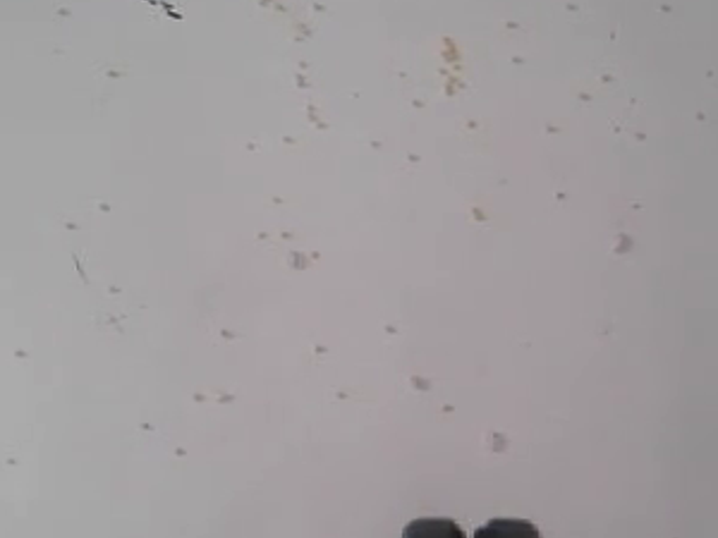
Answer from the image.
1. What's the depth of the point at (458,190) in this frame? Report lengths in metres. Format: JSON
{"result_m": 0.292}
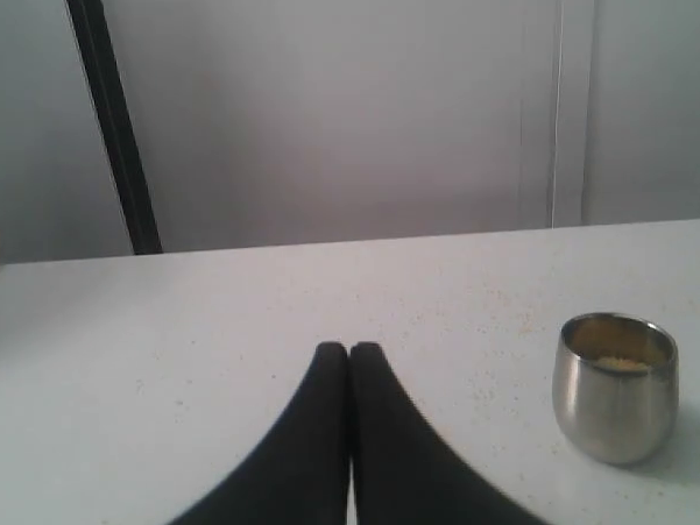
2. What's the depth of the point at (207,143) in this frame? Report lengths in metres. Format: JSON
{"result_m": 1.095}
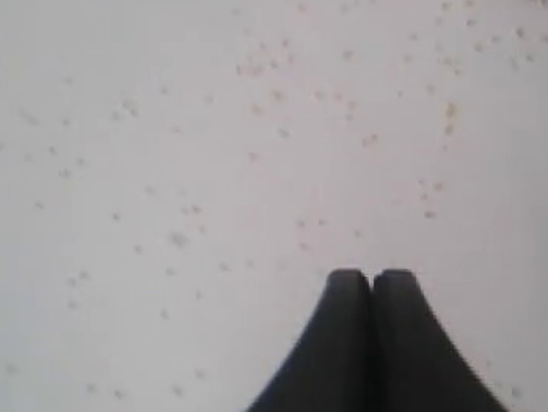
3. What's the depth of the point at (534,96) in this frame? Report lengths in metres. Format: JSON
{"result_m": 0.223}
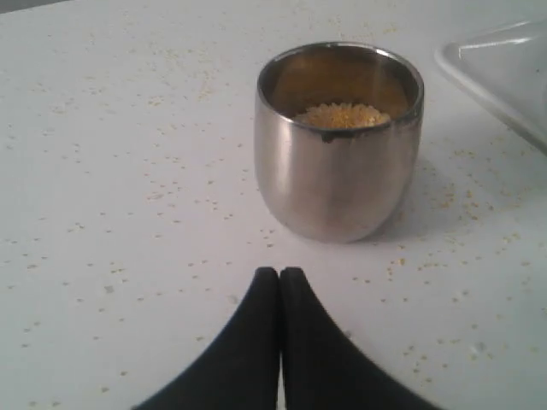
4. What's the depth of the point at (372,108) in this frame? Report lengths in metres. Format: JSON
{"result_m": 0.202}
